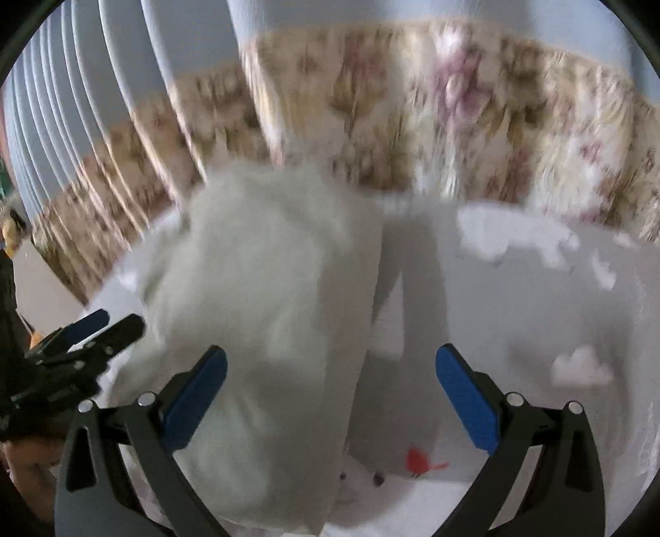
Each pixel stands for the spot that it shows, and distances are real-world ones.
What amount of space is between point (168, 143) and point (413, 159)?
490mm

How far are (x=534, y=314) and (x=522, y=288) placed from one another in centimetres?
3.0

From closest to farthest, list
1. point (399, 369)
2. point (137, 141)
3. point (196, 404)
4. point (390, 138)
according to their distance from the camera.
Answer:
1. point (196, 404)
2. point (399, 369)
3. point (390, 138)
4. point (137, 141)

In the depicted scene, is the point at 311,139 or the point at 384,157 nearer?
the point at 311,139

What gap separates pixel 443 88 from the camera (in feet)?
0.805

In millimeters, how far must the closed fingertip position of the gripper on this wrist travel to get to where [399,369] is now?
77

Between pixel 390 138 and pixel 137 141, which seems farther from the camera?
pixel 137 141

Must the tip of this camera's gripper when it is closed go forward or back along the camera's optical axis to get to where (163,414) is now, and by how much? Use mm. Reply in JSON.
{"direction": "back", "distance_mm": 72}

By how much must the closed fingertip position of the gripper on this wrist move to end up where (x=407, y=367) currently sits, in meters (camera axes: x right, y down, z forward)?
(0.056, 0.035, 0.044)

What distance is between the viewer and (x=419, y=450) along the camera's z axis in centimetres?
12.9

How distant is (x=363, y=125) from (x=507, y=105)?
9.05 inches

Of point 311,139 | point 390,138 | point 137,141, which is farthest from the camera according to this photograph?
point 137,141

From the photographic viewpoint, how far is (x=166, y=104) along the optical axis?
35.3 centimetres

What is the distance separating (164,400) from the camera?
63 millimetres

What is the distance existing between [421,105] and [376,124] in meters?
0.083

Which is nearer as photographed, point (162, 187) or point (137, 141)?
point (137, 141)

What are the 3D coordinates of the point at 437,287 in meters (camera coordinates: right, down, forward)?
(0.098, 0.014, 0.216)

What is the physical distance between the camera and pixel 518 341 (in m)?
0.159

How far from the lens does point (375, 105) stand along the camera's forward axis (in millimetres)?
333

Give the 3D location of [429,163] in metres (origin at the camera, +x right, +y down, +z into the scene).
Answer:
(0.163, -0.176, 0.366)

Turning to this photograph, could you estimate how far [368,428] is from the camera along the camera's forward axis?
5.84 inches

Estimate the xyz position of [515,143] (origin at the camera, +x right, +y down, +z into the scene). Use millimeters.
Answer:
(300, -208, 290)

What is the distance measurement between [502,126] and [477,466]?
397 mm

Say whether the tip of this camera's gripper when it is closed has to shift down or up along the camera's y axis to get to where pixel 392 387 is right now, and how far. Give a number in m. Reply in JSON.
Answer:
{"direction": "down", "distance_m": 0.047}

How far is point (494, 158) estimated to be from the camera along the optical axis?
0.292 metres

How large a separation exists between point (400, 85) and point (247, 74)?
225 millimetres

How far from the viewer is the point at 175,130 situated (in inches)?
15.75
